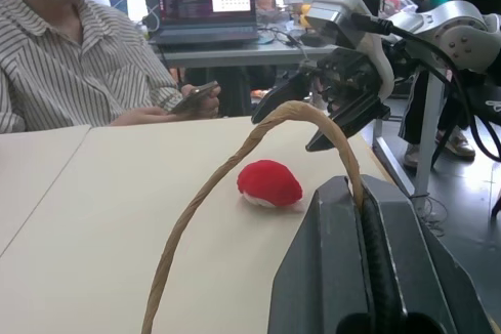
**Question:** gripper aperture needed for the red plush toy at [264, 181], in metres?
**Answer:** Roughly 0.064 m.

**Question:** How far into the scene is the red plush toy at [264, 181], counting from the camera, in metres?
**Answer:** Roughly 0.408 m.

